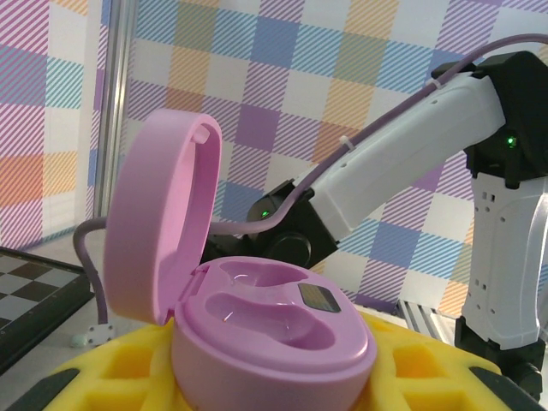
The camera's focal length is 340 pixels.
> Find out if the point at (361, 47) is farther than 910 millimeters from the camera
No
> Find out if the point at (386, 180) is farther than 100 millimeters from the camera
Yes
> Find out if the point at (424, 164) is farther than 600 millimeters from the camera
No
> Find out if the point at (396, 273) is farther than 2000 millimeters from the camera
No
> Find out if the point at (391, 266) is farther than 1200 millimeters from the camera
No
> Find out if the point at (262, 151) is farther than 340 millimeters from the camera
Yes
